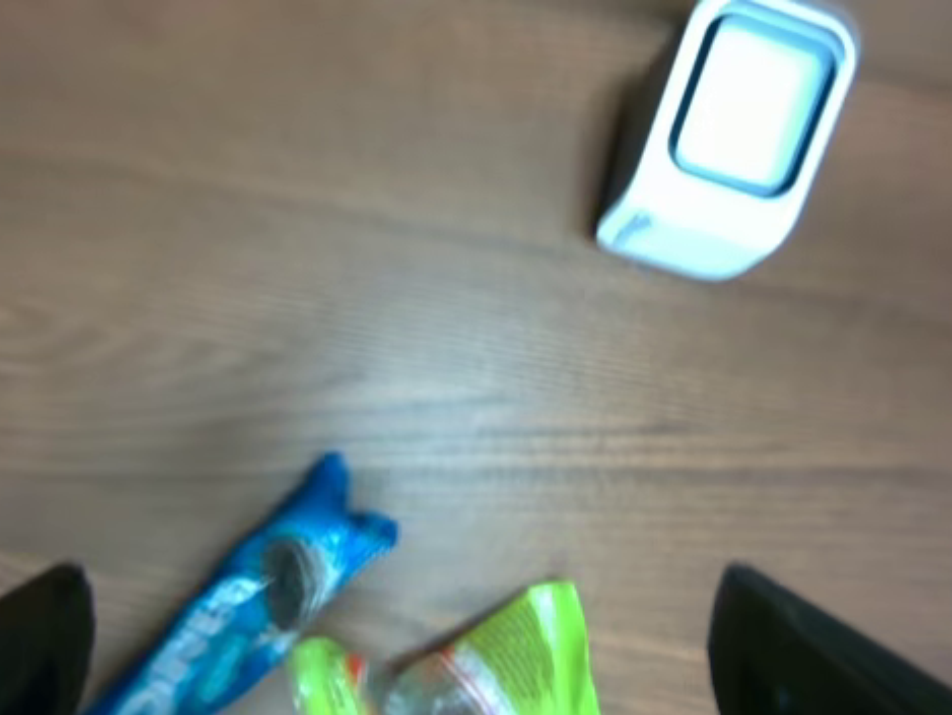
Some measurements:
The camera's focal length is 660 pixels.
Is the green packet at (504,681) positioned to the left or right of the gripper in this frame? To bring the tool in line with the green packet at (504,681), nudge it right.
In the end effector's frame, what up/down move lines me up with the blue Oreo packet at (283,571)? In the gripper's frame, the vertical correction needed to align with the blue Oreo packet at (283,571) is 155 millimetres down.
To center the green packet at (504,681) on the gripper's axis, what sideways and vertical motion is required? Aligning the claw with the green packet at (504,681) in the gripper's own frame takes 53 millimetres right and 197 millimetres down.
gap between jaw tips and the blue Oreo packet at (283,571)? Distance from the claw tips to the blue Oreo packet at (283,571) is estimated at 236 millimetres.
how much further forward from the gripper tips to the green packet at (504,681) In the gripper's forward direction, the gap from the tips to the green packet at (504,681) measures 143 millimetres.
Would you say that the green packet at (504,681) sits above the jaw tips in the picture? No.
